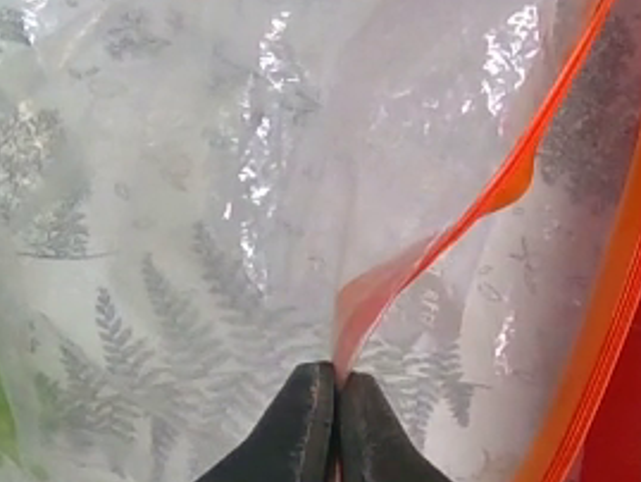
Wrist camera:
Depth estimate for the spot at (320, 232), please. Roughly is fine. The spot at (320, 232) sits about 31 cm away.
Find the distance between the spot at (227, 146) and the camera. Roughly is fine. The depth is 31 cm.
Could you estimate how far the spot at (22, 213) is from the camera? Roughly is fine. Close to 29 cm.
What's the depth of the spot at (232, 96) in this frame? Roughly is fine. Close to 31 cm.
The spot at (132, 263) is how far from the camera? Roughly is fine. Close to 30 cm.
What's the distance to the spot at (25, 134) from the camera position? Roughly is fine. The spot at (25, 134) sits about 29 cm away.
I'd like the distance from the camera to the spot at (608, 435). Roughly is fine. Maybe 31 cm.
